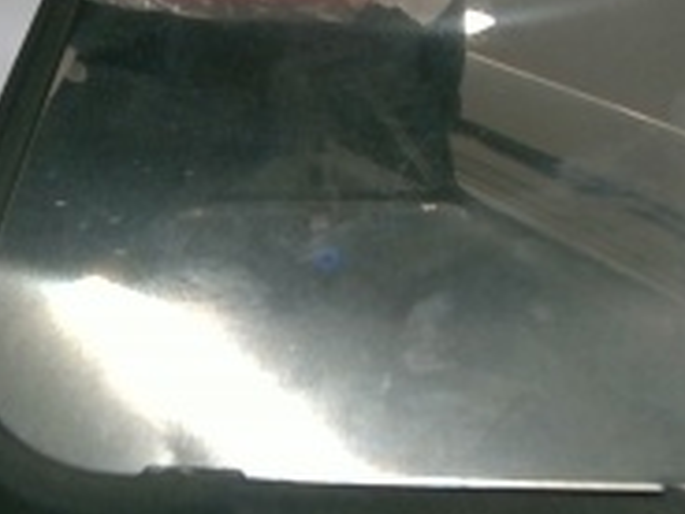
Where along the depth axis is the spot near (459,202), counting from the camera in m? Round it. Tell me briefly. Looks like 0.08m.
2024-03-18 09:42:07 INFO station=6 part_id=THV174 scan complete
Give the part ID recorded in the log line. The part ID is THV174.
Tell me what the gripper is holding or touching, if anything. Can't tell; no gripper visible
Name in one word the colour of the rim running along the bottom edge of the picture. Black
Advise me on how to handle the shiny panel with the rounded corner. Hold it gently by its rim to avoid scratching or smudging the shiny surface.
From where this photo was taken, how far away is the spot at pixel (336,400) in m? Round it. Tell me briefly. Approximately 0.07m.
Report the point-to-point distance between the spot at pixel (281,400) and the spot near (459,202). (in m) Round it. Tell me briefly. Somewhere around 0.03m.
